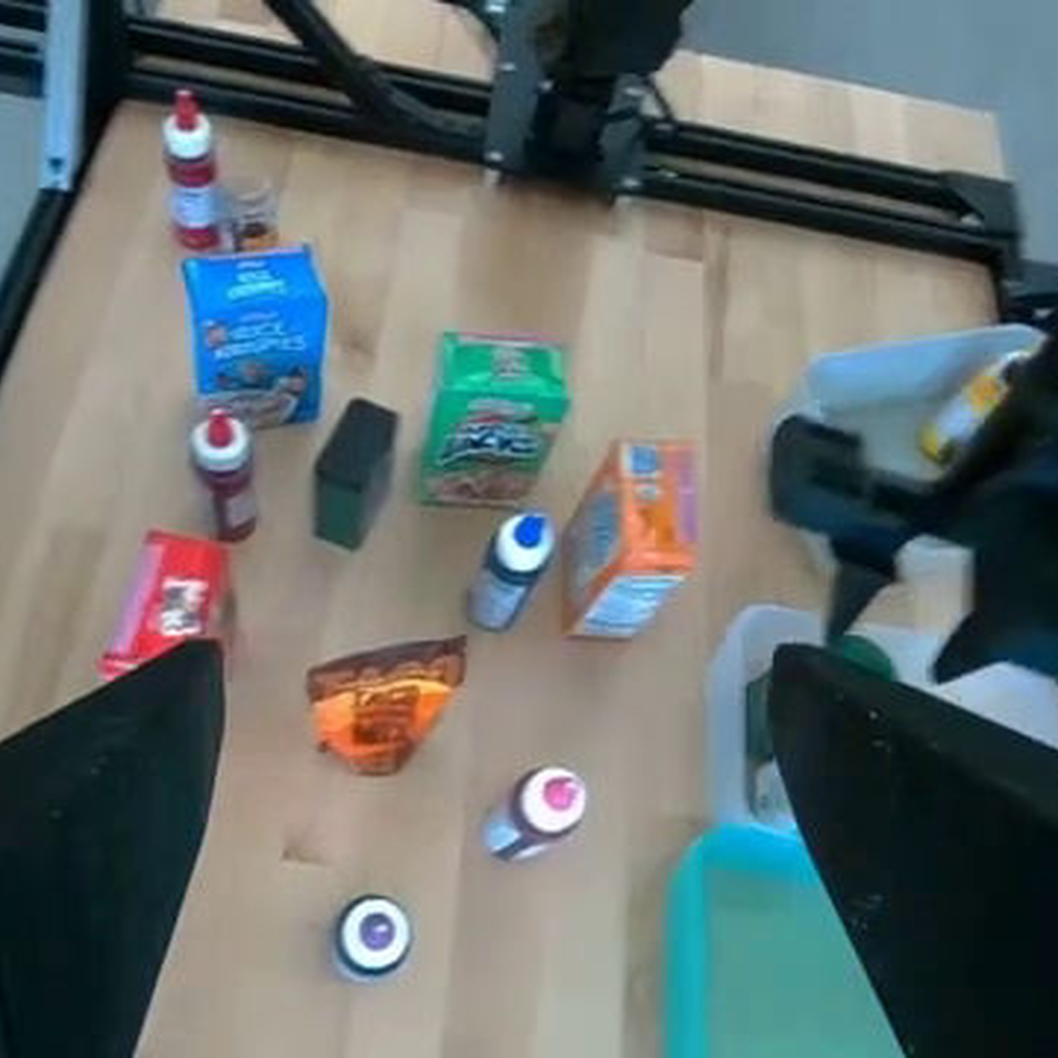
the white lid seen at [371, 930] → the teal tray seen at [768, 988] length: 9.5 inches
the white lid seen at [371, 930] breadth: 1.2 inches
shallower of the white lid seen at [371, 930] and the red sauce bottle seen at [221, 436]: the white lid
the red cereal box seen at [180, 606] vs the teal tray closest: the red cereal box
